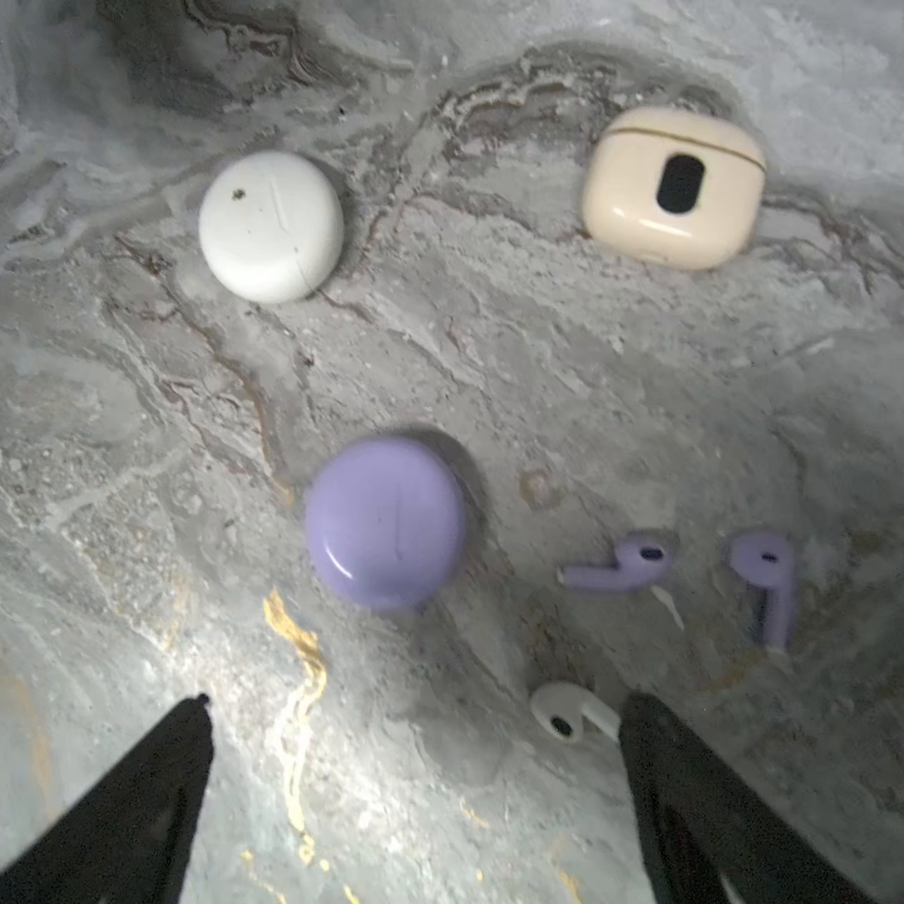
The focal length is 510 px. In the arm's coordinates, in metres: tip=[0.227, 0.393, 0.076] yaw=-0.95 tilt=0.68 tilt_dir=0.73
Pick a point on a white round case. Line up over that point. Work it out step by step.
White round case: at (272, 224)
Spot straight below the gripper: (430, 655)
Offset right in the picture: about -0.049 m
Offset up in the picture: about 0.129 m
Picture right, in the arm's axes = (cos(yaw), sin(yaw)) = (cos(-0.95), sin(-0.95)) = (0.582, -0.813)
Picture up, in the arm's axes = (-sin(yaw), cos(yaw)) = (0.813, 0.582)
Move = offset right * picture right + offset up * picture up = -0.049 * (0.582, -0.813) + 0.129 * (0.813, 0.582) = (0.076, 0.115) m
New position = tip + move = (0.227, 0.393) + (0.076, 0.115) = (0.303, 0.508) m
Distance to move = sqrt(0.076^2 + 0.115^2) = 0.138 m
Lined up already (within 0.02 m)? 0.138 >= 0.02, so no
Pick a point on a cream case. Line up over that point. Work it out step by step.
Cream case: at (673, 187)
Spot straight below the gripper: (430, 655)
Offset right in the picture: about 0.078 m
Offset up in the picture: about 0.133 m
Picture right, in the arm's axes = (cos(yaw), sin(yaw)) = (cos(-0.95), sin(-0.95)) = (0.582, -0.813)
Picture up, in the arm's axes = (-sin(yaw), cos(yaw)) = (0.813, 0.582)
Move = offset right * picture right + offset up * picture up = 0.078 * (0.582, -0.813) + 0.133 * (0.813, 0.582) = (0.154, 0.014) m
New position = tip + move = (0.227, 0.393) + (0.154, 0.014) = (0.381, 0.407) m
Distance to move = sqrt(0.154^2 + 0.014^2) = 0.155 m
Lined up already (within 0.02 m)? 0.155 >= 0.02, so no
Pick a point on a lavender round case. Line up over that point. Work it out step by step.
Lavender round case: at (385, 522)
Spot straight below the gripper: (430, 655)
Offset right in the picture: about -0.012 m
Offset up in the picture: about 0.038 m
Picture right, in the arm's axes = (cos(yaw), sin(yaw)) = (cos(-0.95), sin(-0.95)) = (0.582, -0.813)
Picture up, in the arm's axes = (-sin(yaw), cos(yaw)) = (0.813, 0.582)
Move = offset right * picture right + offset up * picture up = -0.012 * (0.582, -0.813) + 0.038 * (0.813, 0.582) = (0.024, 0.032) m
New position = tip + move = (0.227, 0.393) + (0.024, 0.032) = (0.251, 0.425) m
Distance to move = sqrt(0.024^2 + 0.032^2) = 0.040 m
Lined up already (within 0.02 m)? 0.040 >= 0.02, so no
